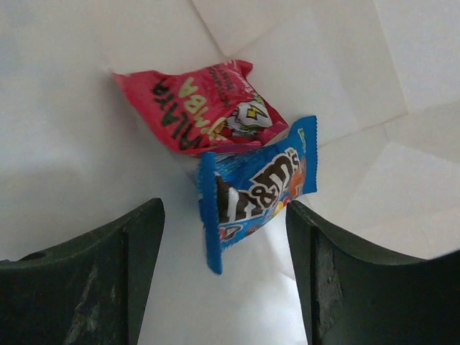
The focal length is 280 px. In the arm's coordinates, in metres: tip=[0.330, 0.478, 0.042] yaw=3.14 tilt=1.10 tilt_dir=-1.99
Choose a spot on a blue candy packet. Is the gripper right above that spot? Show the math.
Blue candy packet: pixel (255, 190)
Where the gripper would land: (229, 202)
Offset right in the picture ≈ 0.016 m
Offset up in the picture ≈ 0.006 m
Picture right, in the arm's axes = (cos(yaw), sin(yaw)) = (cos(3.14), sin(3.14)) = (-1.000, 0.002)
Picture up, in the arm's axes = (-sin(yaw), cos(yaw)) = (-0.002, -1.000)
Move = offset right · picture right + offset up · picture up = 0.016 · (-1.000, 0.002) + 0.006 · (-0.002, -1.000) = (-0.016, -0.006) m
Goal = tip + move = (0.330, 0.478) + (-0.016, -0.006) = (0.314, 0.472) m
Length of the move = √((-0.016)² + (-0.006)²) = 0.017 m
Lined up (within 0.02 m)? 0.017 < 0.02, so yes
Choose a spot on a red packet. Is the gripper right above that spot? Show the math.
Red packet: pixel (198, 108)
Where the gripper would land: (229, 202)
Offset right in the picture ≈ -0.012 m
Offset up in the picture ≈ 0.052 m
Picture right, in the arm's axes = (cos(yaw), sin(yaw)) = (cos(3.14), sin(3.14)) = (-1.000, 0.002)
Picture up, in the arm's axes = (-sin(yaw), cos(yaw)) = (-0.002, -1.000)
Move = offset right · picture right + offset up · picture up = -0.012 · (-1.000, 0.002) + 0.052 · (-0.002, -1.000) = (0.012, -0.052) m
Goal = tip + move = (0.330, 0.478) + (0.012, -0.052) = (0.342, 0.426) m
Length of the move = √(0.012² + (-0.052)²) = 0.053 m
Lined up (within 0.02 m)? 0.053 ≥ 0.02, so no
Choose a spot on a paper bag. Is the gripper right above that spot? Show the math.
Paper bag: pixel (72, 144)
Where the gripper would land: (229, 202)
Offset right in the picture ≈ -0.070 m
Offset up in the picture ≈ 0.027 m
Picture right, in the arm's axes = (cos(yaw), sin(yaw)) = (cos(3.14), sin(3.14)) = (-1.000, 0.002)
Picture up, in the arm's axes = (-sin(yaw), cos(yaw)) = (-0.002, -1.000)
Move = offset right · picture right + offset up · picture up = -0.070 · (-1.000, 0.002) + 0.027 · (-0.002, -1.000) = (0.070, -0.027) m
Goal = tip + move = (0.330, 0.478) + (0.070, -0.027) = (0.400, 0.451) m
Length of the move = √(0.070² + (-0.027)²) = 0.075 m
Lined up (within 0.02 m)? 0.075 ≥ 0.02, so no
